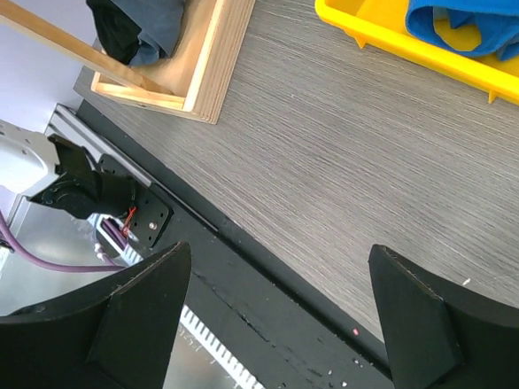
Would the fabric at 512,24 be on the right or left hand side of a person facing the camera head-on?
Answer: left
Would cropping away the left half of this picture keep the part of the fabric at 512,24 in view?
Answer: yes
